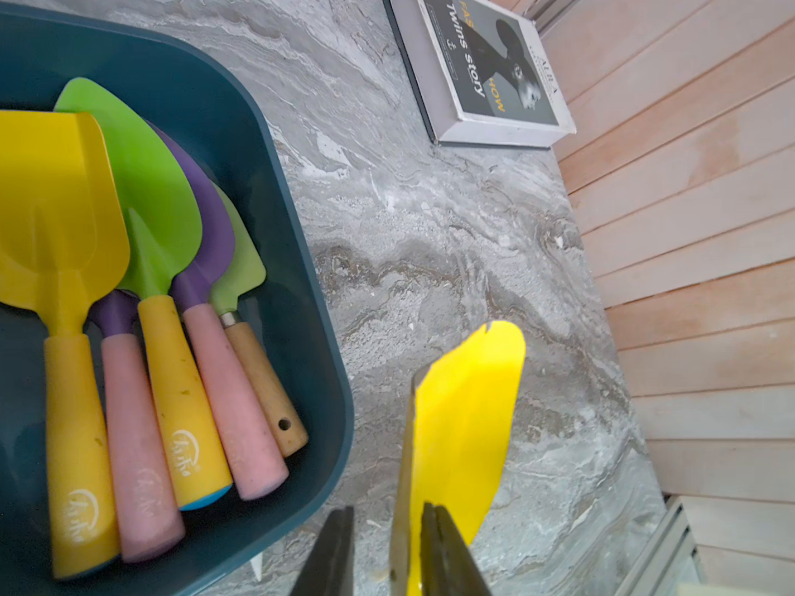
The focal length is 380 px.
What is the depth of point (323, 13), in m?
0.36
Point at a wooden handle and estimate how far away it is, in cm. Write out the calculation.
Position in the image: (283, 420)
Edges: (237, 322), (297, 450)
Size in the image = √((297 − 237)² + (450 − 322)²) = 141 px
Physical size ≈ 7.9 cm
Distance from the camera = focal length × physical size / size in the image = 380 × 7.9 / 141 = 21.3 cm
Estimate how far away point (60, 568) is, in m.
0.16
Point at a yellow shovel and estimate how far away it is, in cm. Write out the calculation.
Position in the image: (19, 169)
Edges: (3, 111), (117, 530)
Size in the image = √((117 − 3)² + (530 − 111)²) = 434 px
Physical size ≈ 18.8 cm
Distance from the camera = focal length × physical size / size in the image = 380 × 18.8 / 434 = 16.5 cm
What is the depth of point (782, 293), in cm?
45.5
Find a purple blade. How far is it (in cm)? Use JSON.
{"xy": [112, 313], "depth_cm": 20.0}
